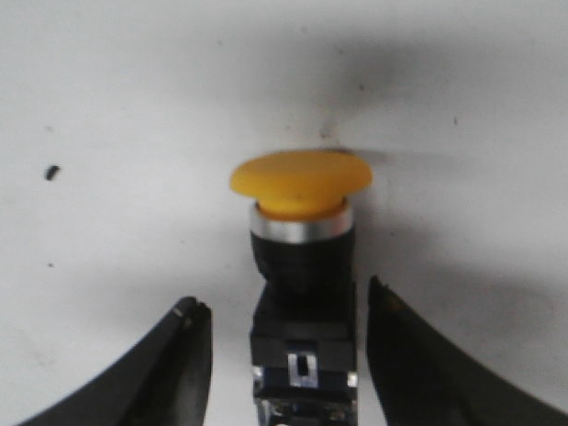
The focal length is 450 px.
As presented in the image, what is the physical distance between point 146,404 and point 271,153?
0.296 feet

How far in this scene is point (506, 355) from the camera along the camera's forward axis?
6.26 inches

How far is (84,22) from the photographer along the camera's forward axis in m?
0.137

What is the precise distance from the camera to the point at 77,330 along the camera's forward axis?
166 millimetres

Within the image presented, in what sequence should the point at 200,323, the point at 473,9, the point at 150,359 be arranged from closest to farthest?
the point at 150,359, the point at 200,323, the point at 473,9

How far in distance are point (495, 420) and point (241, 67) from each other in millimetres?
113

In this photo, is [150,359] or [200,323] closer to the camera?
[150,359]

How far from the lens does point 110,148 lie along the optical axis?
0.148 meters

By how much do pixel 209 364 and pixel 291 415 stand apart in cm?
2.7

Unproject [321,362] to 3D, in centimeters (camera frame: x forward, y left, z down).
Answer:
(11.6, -1.0, 3.8)

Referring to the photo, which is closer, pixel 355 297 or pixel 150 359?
pixel 150 359

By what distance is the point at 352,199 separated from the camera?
5.82 inches

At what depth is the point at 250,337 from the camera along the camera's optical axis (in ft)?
0.382

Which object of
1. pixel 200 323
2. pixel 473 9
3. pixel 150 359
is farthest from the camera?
pixel 473 9

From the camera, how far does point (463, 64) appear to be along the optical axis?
0.135 m

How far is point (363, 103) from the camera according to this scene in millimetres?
140

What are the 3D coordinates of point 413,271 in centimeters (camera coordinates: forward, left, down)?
(15.3, -4.3, 2.0)

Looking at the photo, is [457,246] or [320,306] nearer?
[320,306]

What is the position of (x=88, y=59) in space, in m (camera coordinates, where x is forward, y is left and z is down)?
(0.140, 0.061, -0.048)

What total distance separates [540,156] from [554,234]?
0.086 ft

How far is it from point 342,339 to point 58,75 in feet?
0.385

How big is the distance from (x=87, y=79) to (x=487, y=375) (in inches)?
5.31

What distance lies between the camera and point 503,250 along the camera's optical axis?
149mm
